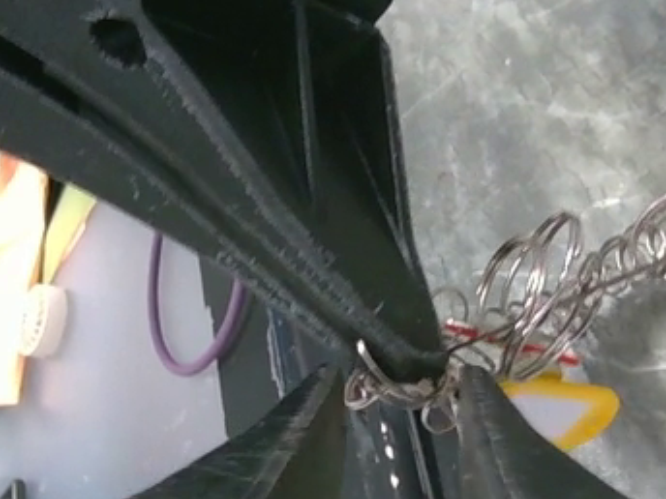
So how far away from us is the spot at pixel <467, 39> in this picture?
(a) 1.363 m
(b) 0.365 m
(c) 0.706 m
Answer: (b) 0.365 m
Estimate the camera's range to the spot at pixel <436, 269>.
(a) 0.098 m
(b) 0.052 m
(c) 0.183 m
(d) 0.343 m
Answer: (d) 0.343 m
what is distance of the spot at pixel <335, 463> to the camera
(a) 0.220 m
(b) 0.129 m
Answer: (b) 0.129 m
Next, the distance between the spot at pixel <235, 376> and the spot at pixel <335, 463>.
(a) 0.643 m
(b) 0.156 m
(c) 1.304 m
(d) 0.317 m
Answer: (d) 0.317 m
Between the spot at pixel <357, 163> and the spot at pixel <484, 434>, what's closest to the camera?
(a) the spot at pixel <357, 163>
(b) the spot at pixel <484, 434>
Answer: (b) the spot at pixel <484, 434>
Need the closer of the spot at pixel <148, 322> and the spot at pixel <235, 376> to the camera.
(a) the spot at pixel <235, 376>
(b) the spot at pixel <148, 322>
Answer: (a) the spot at pixel <235, 376>
